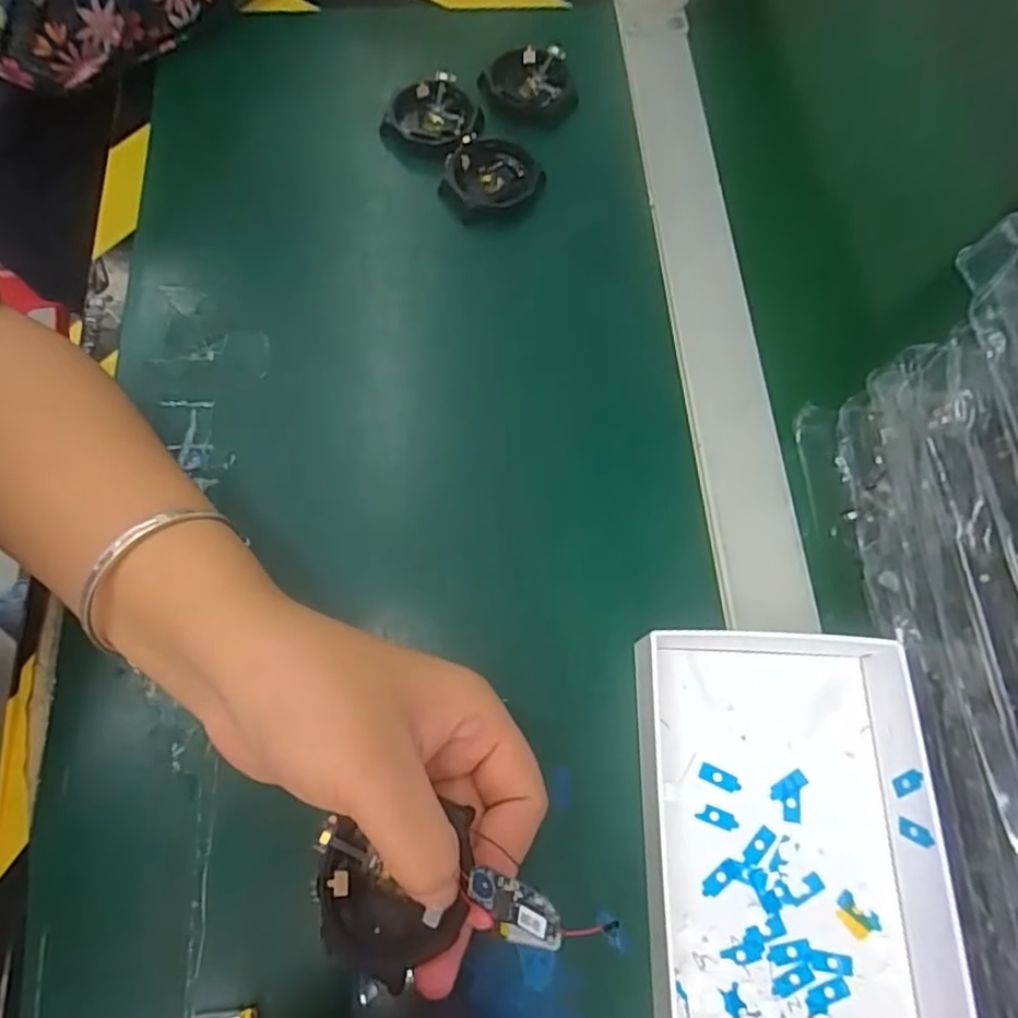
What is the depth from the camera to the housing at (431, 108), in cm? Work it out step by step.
Edges: (385, 139), (464, 90)
Physical size across the line of sight ≈ 5.3 cm
Size in pixels = sqrt((464 - 385)^2 + (139 - 90)^2) = 93 px
Focal length ≈ 650 px
Depth = focal length * physical size / size in pixels = 650 * 5.3 / 93 = 37.0 cm
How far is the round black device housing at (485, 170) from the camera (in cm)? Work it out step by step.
Edges: (442, 175), (544, 175)
Physical size across the line of sight ≈ 5.6 cm
Size in pixels = 544 - 442 = 102 px
Depth = focal length * physical size / size in pixels = 650 * 5.6 / 102 = 35.7 cm
